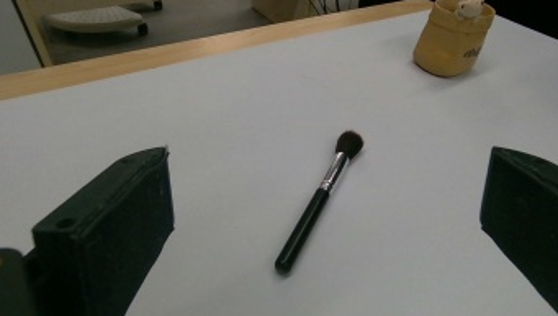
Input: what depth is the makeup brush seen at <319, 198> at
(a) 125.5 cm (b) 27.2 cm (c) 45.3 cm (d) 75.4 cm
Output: (b) 27.2 cm
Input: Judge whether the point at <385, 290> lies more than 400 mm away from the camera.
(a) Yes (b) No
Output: (b) No
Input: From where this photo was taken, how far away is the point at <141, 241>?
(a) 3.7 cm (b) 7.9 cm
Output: (b) 7.9 cm
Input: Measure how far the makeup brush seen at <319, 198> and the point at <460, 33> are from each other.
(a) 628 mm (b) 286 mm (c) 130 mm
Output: (b) 286 mm
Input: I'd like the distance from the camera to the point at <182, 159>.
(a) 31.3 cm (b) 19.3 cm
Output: (a) 31.3 cm
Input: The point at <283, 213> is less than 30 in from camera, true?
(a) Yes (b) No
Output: (a) Yes
